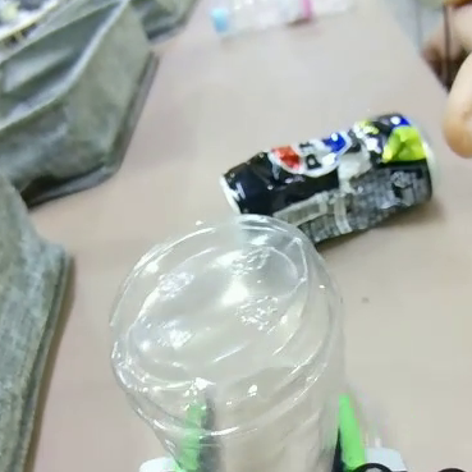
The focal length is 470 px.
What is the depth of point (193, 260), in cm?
11.1
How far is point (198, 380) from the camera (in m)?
0.092
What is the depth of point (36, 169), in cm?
34.9
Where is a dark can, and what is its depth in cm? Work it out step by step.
Pixel: (337, 186)
Edge pixels: (317, 140), (346, 233)
Apparent span = √((346 - 317)² + (233 - 140)²) = 97 px
True span ≈ 5.2 cm
Distance = focal length × true span / apparent span = 470 × 5.2 / 97 = 25.2 cm
